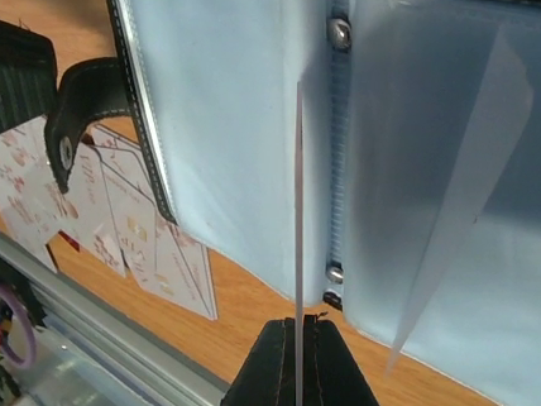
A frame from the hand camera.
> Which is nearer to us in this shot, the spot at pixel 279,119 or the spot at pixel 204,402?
the spot at pixel 279,119
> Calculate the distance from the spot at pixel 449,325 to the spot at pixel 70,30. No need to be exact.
~151 mm
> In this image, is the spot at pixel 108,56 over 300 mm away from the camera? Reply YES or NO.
NO
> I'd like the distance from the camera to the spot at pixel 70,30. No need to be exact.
~169 mm
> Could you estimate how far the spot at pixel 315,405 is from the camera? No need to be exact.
~67 mm
